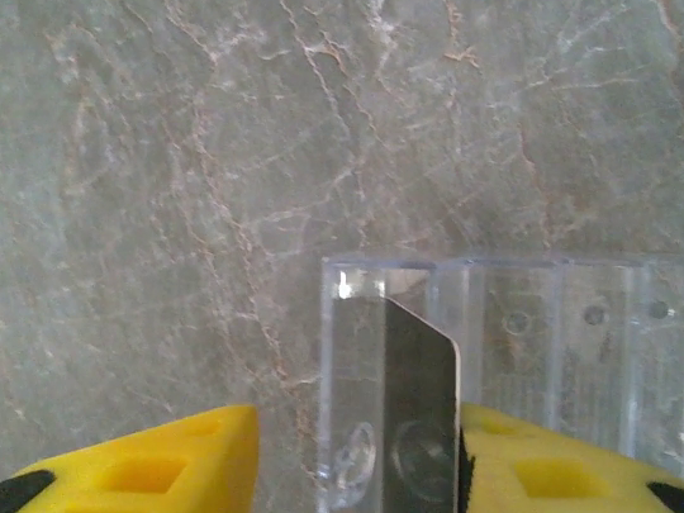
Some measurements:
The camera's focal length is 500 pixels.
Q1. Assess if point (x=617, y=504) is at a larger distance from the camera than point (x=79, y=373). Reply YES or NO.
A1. NO

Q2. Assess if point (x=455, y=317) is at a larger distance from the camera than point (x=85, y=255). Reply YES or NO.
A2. NO

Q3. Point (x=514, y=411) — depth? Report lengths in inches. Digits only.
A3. 7.4

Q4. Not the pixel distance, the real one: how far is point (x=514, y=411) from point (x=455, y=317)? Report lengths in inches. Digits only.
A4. 1.6

